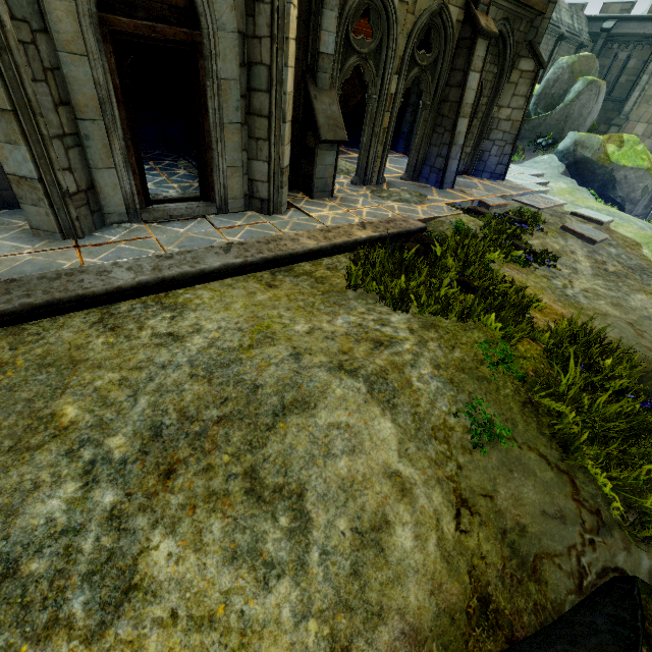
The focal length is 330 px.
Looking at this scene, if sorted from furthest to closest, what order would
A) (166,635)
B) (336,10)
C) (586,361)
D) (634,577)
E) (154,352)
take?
(336,10), (586,361), (154,352), (634,577), (166,635)

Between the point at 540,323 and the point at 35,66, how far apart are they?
7937 mm

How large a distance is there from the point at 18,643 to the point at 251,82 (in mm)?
7310

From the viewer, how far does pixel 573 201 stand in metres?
12.7

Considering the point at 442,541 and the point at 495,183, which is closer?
the point at 442,541

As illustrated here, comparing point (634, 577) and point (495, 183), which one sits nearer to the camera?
point (634, 577)

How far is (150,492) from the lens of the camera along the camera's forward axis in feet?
8.30

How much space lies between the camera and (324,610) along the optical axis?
2.27 meters

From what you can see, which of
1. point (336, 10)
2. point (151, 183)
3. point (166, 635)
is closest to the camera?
point (166, 635)

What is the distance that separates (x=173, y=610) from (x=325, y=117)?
8351 millimetres

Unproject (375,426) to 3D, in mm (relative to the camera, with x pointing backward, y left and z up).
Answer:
(-2855, -433, -879)

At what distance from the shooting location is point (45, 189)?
4.66 m

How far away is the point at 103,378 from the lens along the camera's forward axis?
10.6ft

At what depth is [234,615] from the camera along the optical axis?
7.29 ft

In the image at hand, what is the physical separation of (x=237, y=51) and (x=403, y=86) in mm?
5325

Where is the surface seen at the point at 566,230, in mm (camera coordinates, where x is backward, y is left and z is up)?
(-9531, -7044, 2785)

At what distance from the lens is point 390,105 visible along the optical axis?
8.85 meters

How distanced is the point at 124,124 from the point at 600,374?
746 cm

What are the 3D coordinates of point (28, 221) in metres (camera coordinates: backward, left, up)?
(-4.96, 4.53, 1.59)

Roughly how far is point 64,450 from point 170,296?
2362 millimetres

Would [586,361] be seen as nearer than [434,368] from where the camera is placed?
No

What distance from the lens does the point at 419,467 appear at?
8.96 ft

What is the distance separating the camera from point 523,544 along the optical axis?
258 centimetres
